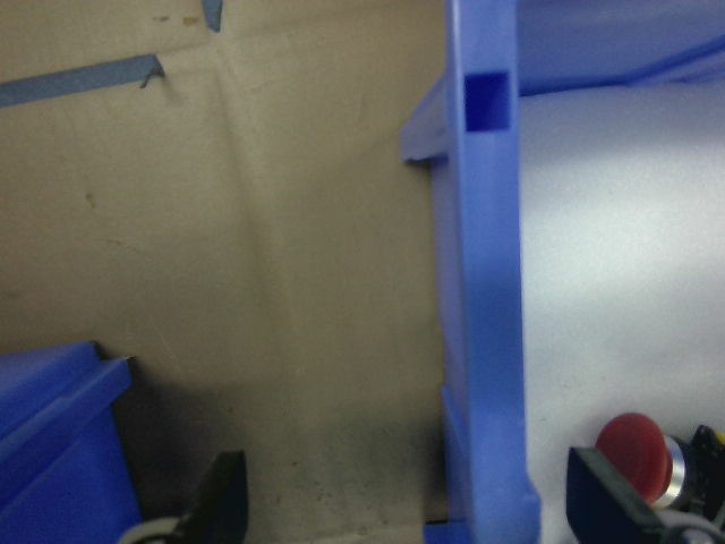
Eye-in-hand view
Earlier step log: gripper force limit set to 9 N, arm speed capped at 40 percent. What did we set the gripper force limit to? The gripper force limit was set to 9 N.
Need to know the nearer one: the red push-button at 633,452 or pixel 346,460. red push-button at 633,452
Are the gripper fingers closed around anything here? No, they're open and empty.
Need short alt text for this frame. Wrist-camera view of blue plastic bins on a brown surface, with a red-topped part in the right-hand bin.
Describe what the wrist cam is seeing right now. The camera looks down at a brown surface with strips of blue-grey tape at the upper left. Part of a blue bin shows at the lower left, and a larger blue bin with a pale interior is on the right. A round red part with a metallic collar and black body sits in the right bin, and dark gripper fingertips show along the bottom edge.
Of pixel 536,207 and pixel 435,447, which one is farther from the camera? pixel 435,447
